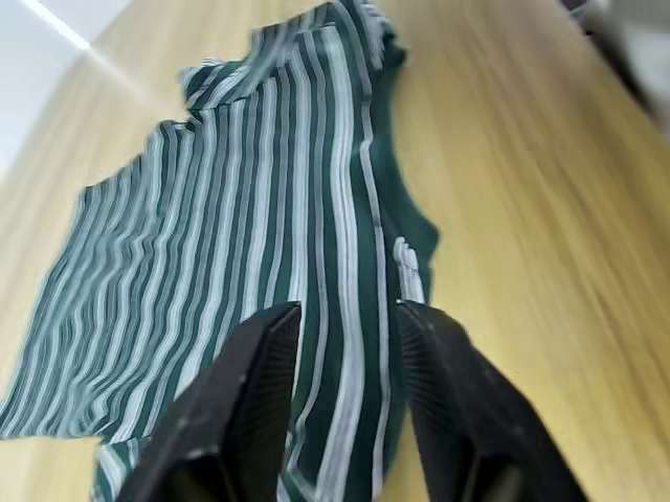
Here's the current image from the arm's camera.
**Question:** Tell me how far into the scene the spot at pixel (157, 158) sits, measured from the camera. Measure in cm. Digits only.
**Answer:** 34.0

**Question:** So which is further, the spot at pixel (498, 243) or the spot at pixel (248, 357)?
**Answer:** spot at pixel (498, 243)

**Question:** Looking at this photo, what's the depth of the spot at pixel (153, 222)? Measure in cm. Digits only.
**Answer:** 30.2

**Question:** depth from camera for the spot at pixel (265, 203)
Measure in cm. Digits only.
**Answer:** 23.3

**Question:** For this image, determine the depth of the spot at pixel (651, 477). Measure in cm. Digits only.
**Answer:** 10.4

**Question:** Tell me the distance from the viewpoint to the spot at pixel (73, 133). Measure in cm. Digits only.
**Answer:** 53.3

